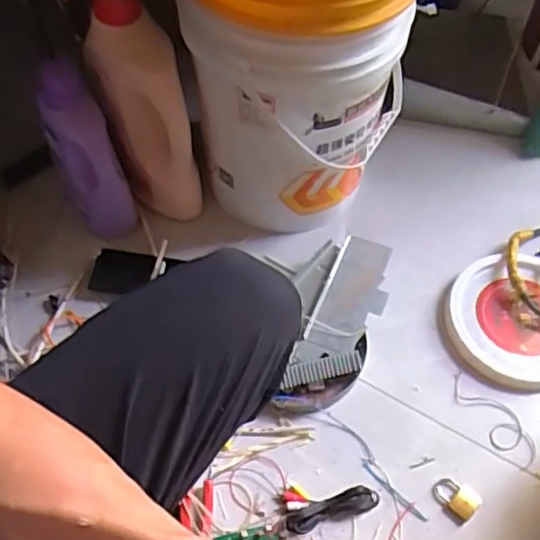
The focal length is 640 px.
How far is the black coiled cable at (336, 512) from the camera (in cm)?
81.7
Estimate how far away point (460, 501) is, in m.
0.830
